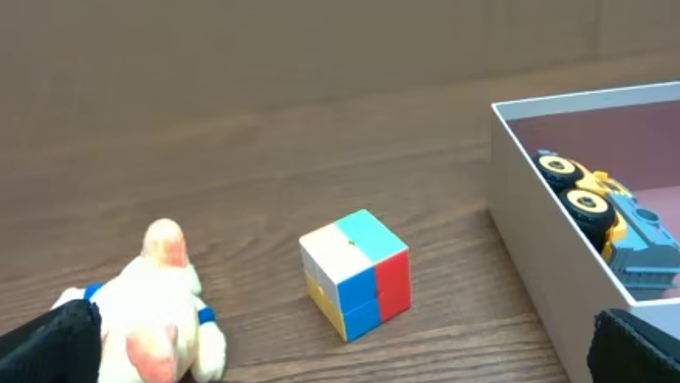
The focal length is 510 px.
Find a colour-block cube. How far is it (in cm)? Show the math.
Position in the image: (355, 255)
Edge pixels: (331, 224), (386, 319)
Size in pixels = sqrt((386 - 331)^2 + (319 - 224)^2) = 110 px
Physical size ≈ 6.6 cm
Depth = focal length * physical size / size in pixels = 510 * 6.6 / 110 = 30.6 cm
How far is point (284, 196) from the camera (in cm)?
43.9
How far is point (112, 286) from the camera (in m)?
0.280
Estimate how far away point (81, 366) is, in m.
0.088
